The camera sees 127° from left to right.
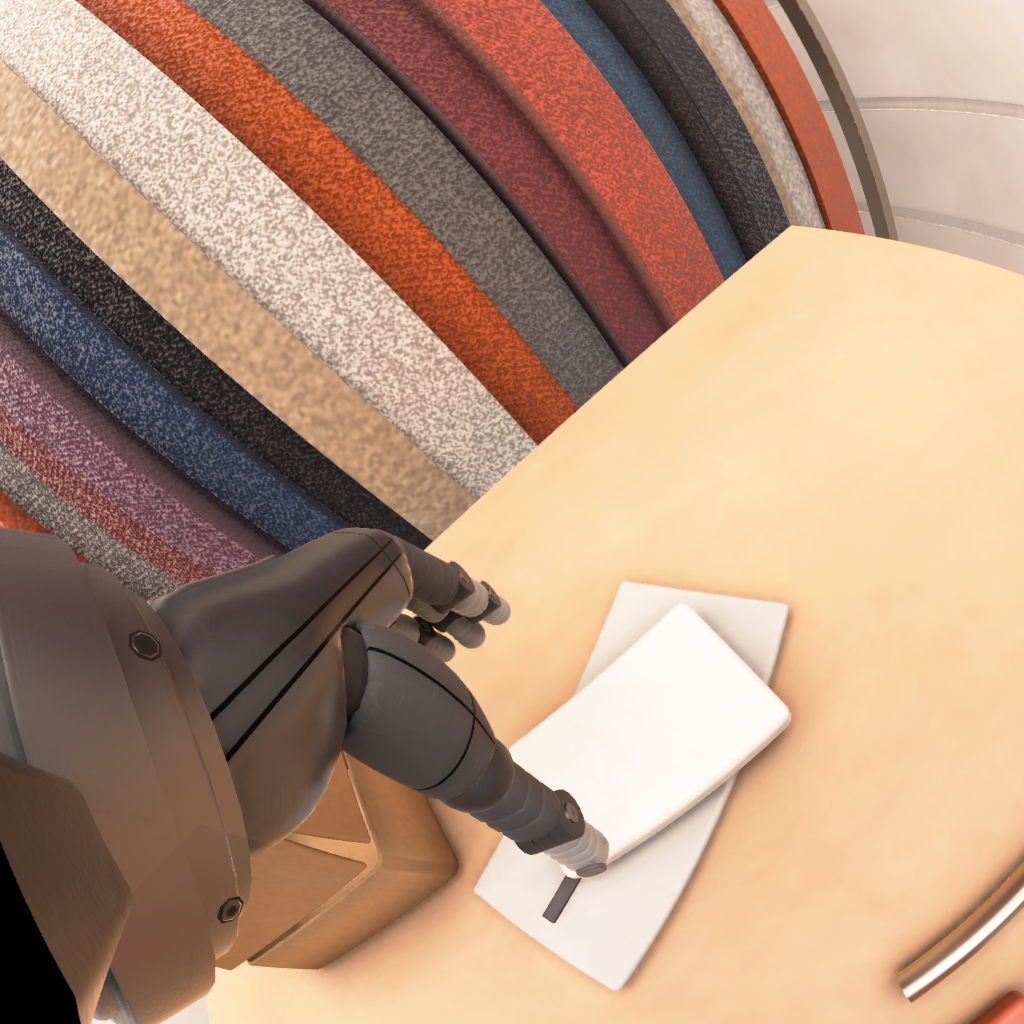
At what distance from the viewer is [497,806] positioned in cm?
8.5

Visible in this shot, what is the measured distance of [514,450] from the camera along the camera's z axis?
0.498 metres

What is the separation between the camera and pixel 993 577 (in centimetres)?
12.4

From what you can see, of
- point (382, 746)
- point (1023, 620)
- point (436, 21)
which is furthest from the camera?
point (436, 21)

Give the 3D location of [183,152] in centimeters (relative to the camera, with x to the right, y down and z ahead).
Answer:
(-28.1, -30.8, 23.7)

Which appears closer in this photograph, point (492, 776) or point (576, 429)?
point (492, 776)

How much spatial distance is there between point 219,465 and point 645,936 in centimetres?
56.4

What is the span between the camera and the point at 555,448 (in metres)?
0.389

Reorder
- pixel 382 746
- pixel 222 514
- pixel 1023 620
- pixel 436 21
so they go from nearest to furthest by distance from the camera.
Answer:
pixel 382 746 → pixel 1023 620 → pixel 436 21 → pixel 222 514

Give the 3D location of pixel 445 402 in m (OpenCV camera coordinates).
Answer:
(-0.066, -0.108, 0.445)

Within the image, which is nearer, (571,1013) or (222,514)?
(571,1013)

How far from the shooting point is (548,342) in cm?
49.9

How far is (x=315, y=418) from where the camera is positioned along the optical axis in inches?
15.87

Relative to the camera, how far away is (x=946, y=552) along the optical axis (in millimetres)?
148

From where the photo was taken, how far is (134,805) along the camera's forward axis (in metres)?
0.023

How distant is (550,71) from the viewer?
29.4 centimetres

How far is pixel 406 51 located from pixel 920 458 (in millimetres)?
520

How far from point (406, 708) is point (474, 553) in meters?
0.304

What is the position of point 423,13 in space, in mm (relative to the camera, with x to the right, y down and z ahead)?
(-84, -474, 248)

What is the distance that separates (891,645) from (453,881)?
0.850 ft

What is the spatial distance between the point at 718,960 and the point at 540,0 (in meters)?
0.740

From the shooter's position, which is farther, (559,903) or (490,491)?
(490,491)

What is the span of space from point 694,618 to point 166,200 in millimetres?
501
